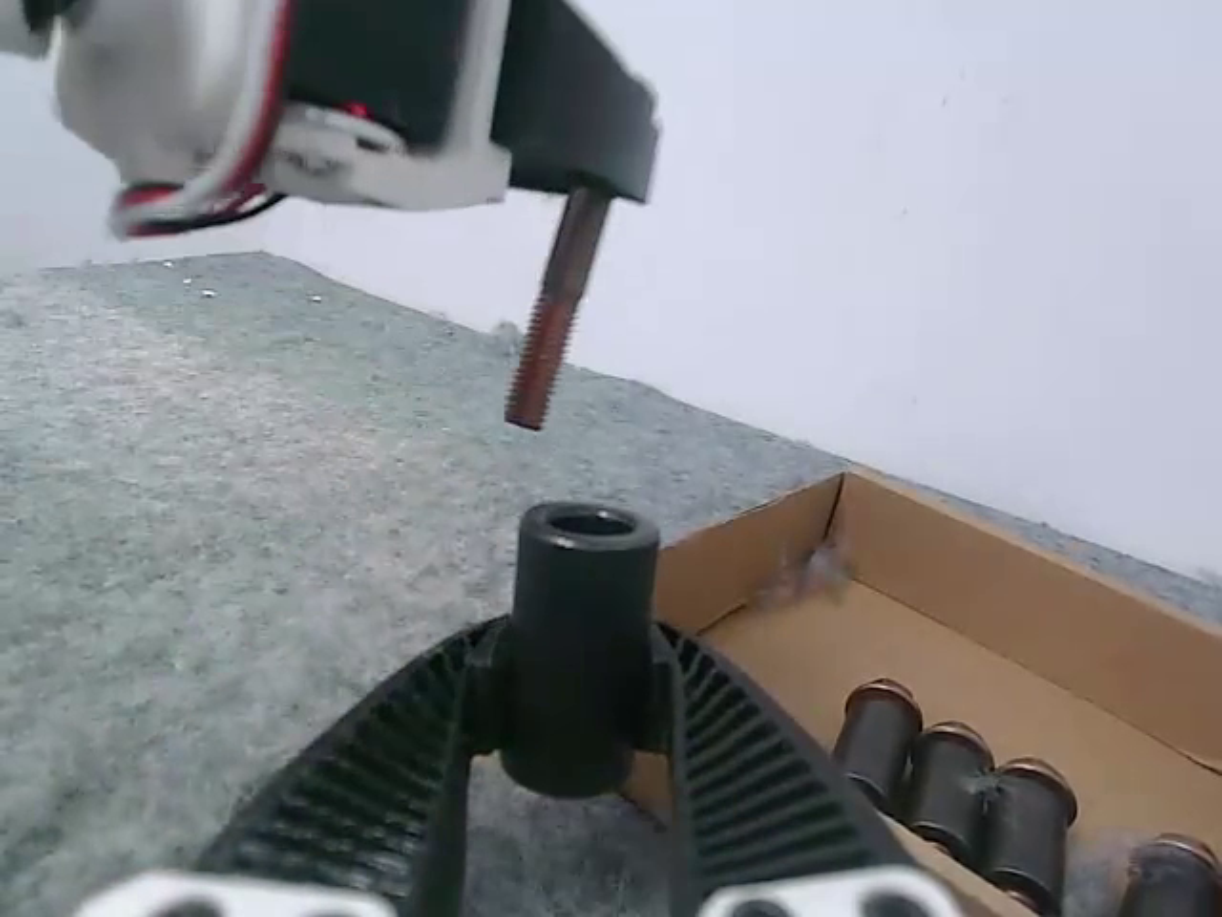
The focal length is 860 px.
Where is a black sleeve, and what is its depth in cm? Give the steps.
Location: (577, 640)
Opposite edges: (568, 797), (594, 504)
Size in the image = √((594 - 568)² + (797 - 504)²) = 294 px
Physical size ≈ 3.9 cm
Depth = focal length · physical size / size in the image = 860 · 3.9 / 294 = 11.4 cm
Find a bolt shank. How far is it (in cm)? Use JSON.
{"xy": [556, 316], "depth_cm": 16.4}
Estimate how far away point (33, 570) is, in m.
0.273
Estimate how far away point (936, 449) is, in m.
0.436
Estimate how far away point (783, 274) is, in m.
0.455
